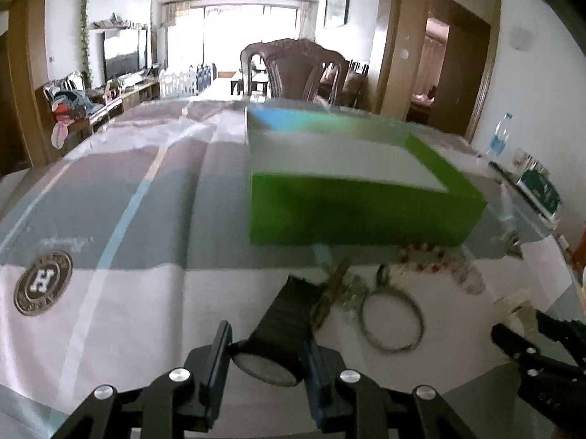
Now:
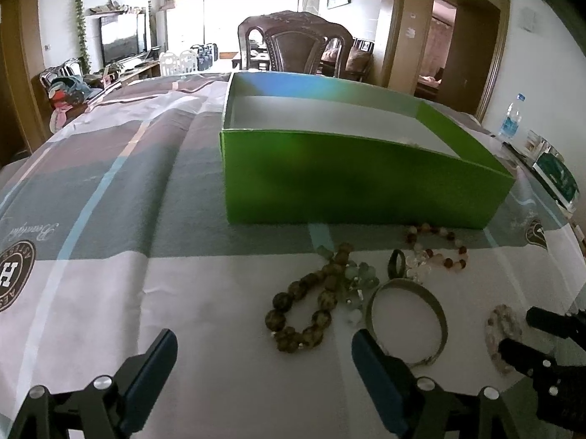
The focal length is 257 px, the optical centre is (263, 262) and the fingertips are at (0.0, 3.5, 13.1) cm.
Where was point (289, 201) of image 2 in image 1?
[300, 228]
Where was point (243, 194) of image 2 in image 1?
[263, 222]
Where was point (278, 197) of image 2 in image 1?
[291, 225]
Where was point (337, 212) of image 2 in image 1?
[338, 235]
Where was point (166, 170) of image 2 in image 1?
[190, 195]
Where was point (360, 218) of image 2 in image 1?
[355, 239]
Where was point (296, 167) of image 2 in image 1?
[304, 202]
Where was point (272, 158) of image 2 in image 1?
[286, 196]
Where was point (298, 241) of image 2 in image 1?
[305, 258]
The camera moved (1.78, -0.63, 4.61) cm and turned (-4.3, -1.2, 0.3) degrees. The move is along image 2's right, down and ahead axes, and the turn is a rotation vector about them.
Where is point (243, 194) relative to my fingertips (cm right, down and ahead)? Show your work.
Same point in image 1: (263, 222)
Lens distortion: small
With the camera's turn undone = (263, 222) rotated by (4.3, 1.2, -0.3) degrees = (268, 202)
Shift in x = 268 − 243 = 25 px
Pixels from centre = 268 − 263 = 5 px
Depth = (focal length × move right − pixels from centre × move ahead) ÷ shift = (257 × 1.78 − 5 × 4.61) ÷ 25 = (457.46 − 23.05) ÷ 25 = 434.41 ÷ 25 = 17.4 cm
Right of the camera = (x − centre x) × depth ÷ focal length = (243 − 263) × 17.4 ÷ 257 = -1.4 cm
Down from the camera = (y − centre y) × depth ÷ focal length = (194 − 262) × 17.4 ÷ 257 = -4.6 cm
From the fingertips = (right, down, depth) − fingertips = (-1.4, -4.6, 17.4) − (0.0, 3.5, 13.1) = (-1.4, -8.1, 4.3) cm
Would the fingertips close on that exact spot? no
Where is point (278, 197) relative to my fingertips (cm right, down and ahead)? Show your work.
Same point in image 1: (291, 225)
Lens distortion: small
With the camera's turn undone = (291, 225) rotated by (4.3, 1.2, -0.3) degrees = (297, 205)
Shift in x = 297 − 278 = 19 px
Pixels from centre = 297 − 263 = 34 px
Depth = (focal length × move right − pixels from centre × move ahead) ÷ shift = (257 × 1.78 − 34 × 4.61) ÷ 19 = (457.46 − 156.74) ÷ 19 = 300.72 ÷ 19 = 15.8 cm
Right of the camera = (x − centre x) × depth ÷ focal length = (278 − 263) × 15.8 ÷ 257 = 0.9 cm
Down from the camera = (y − centre y) × depth ÷ focal length = (197 − 262) × 15.8 ÷ 257 = -4.0 cm
From the fingertips = (right, down, depth) − fingertips = (0.9, -4.0, 15.8) − (0.0, 3.5, 13.1) = (0.9, -7.5, 2.7) cm
Would the fingertips close on that exact spot? no
